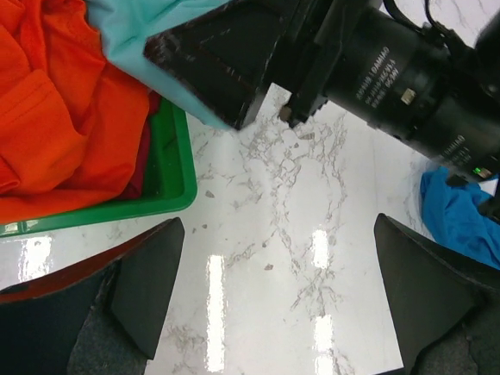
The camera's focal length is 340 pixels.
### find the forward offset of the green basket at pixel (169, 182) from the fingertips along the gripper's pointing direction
Roughly 4.6 inches ahead of the tips.

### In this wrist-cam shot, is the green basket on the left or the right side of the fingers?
Should be left.

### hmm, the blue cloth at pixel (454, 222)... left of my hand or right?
That's right.

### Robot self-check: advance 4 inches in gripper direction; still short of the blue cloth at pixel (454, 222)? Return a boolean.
True

